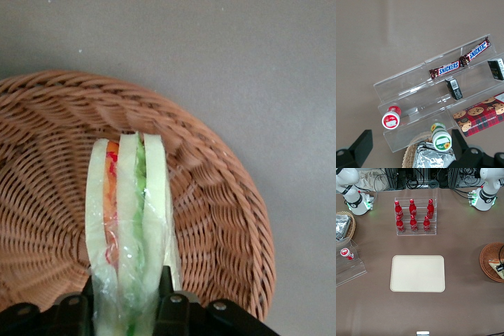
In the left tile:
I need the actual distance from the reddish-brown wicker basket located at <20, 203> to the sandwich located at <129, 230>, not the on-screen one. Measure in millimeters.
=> approx 155 millimeters
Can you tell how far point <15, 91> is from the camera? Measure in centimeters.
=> It's about 17.9 centimeters away.
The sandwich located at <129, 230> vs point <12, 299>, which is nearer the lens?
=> The sandwich located at <129, 230>, it seems.
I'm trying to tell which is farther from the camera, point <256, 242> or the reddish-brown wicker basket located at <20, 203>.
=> Farther: the reddish-brown wicker basket located at <20, 203>
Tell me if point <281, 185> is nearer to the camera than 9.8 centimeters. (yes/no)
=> no
